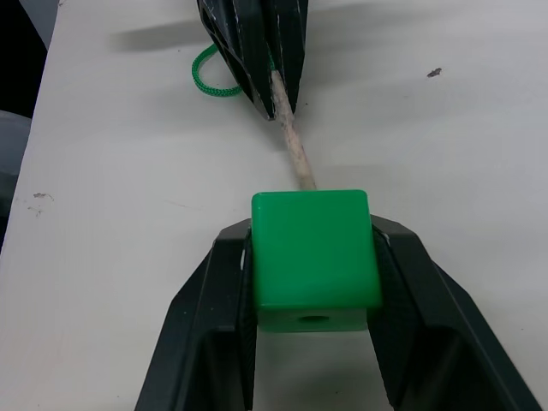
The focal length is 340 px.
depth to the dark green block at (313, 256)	7.3 cm
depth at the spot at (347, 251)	7.3 cm
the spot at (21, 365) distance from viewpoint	8.8 cm
